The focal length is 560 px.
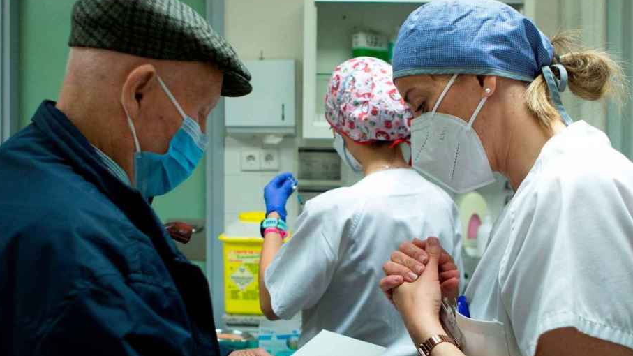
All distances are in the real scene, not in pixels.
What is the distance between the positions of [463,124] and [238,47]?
1.75 m

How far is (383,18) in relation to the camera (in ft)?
8.04

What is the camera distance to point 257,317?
232cm

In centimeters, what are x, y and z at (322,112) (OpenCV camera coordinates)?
(3, -28, 240)

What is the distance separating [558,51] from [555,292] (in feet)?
1.75

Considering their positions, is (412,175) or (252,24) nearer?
(412,175)

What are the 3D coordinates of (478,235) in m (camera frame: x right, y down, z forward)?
(0.72, 0.25, 2.51)

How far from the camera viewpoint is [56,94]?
275 centimetres

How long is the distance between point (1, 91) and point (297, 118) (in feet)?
4.55

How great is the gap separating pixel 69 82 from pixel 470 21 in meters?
0.65

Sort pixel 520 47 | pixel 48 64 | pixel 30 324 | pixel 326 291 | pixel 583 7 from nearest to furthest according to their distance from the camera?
pixel 30 324
pixel 520 47
pixel 326 291
pixel 583 7
pixel 48 64

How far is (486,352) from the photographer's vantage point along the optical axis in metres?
0.89

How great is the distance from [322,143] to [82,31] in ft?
6.11

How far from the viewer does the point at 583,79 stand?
98 cm

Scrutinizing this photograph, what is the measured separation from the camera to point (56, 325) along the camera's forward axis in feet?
1.98

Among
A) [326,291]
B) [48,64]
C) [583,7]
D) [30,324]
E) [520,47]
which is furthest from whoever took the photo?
[48,64]

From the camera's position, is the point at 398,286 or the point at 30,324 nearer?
the point at 30,324

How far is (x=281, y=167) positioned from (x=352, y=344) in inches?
58.0

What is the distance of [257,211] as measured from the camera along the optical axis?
8.58ft

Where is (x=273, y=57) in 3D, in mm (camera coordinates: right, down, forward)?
(-198, -550, 2568)

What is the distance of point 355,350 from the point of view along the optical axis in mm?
1194

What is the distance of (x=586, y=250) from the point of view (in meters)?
0.72

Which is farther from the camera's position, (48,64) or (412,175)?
(48,64)
